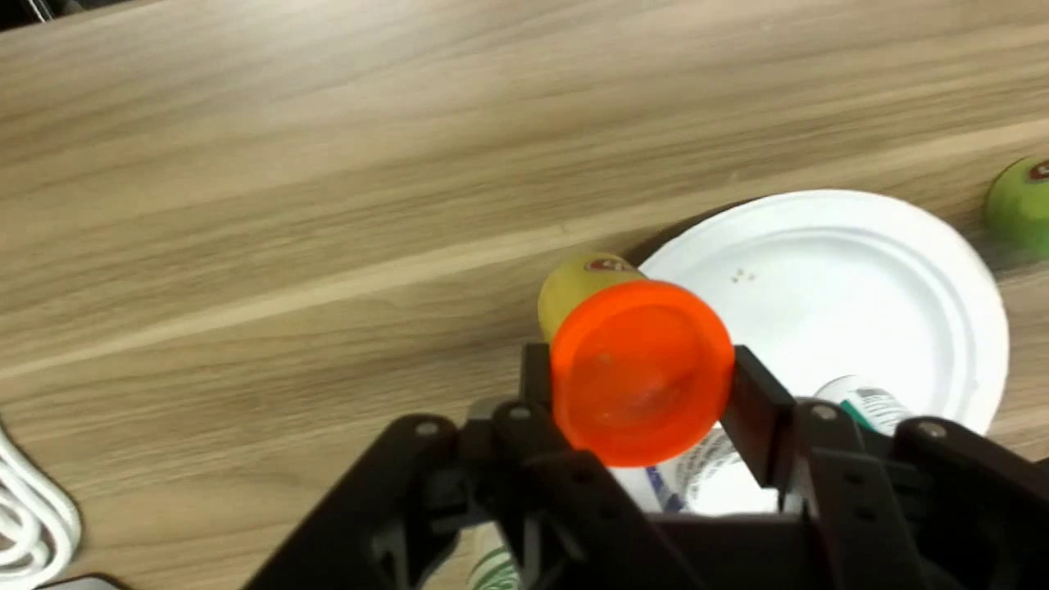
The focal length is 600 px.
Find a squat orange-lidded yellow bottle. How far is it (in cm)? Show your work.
Location: (643, 384)
Endpoints: (551, 371), (731, 343)
Size in pixels = sqrt((731 - 551)^2 + (371 - 343)^2) = 182 px
Actual size: about 4.7 cm
Distance = focal length * actual size / size in pixels = 600 * 4.7 / 182 = 15.5 cm
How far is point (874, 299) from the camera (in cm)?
28.7
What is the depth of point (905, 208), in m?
0.25
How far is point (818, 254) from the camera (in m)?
0.27
